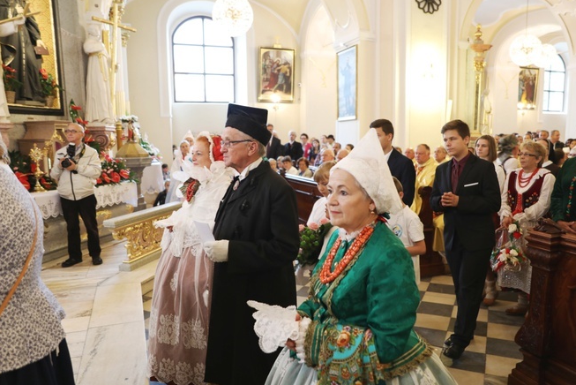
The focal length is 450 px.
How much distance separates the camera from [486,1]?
51.8 feet

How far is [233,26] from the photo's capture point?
11.2 meters

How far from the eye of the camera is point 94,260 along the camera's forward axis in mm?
5324

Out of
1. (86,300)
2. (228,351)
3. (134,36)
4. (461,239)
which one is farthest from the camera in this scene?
(134,36)

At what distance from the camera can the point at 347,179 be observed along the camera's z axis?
62.6 inches

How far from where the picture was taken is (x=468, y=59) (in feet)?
34.9

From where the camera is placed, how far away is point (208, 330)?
2551 millimetres

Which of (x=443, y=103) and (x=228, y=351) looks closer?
(x=228, y=351)

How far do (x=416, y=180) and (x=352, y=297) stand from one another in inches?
192

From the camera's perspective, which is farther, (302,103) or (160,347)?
(302,103)

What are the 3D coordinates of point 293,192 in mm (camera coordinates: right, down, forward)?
(30, 3, 2425)

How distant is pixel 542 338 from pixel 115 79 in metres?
9.85

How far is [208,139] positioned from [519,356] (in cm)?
287

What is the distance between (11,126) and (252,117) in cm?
438

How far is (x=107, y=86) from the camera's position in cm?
779

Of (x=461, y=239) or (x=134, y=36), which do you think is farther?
(x=134, y=36)

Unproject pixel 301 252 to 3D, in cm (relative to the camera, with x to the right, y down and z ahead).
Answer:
(9, 40, 296)

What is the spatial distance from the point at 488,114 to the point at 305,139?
6068 millimetres

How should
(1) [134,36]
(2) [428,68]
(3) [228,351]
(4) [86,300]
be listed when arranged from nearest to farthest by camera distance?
(3) [228,351] → (4) [86,300] → (2) [428,68] → (1) [134,36]

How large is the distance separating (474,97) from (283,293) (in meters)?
9.87

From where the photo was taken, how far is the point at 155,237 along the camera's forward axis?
548 centimetres

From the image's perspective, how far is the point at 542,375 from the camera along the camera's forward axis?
2742 mm

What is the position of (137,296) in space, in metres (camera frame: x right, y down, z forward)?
(-1.42, 0.98, 4.24)
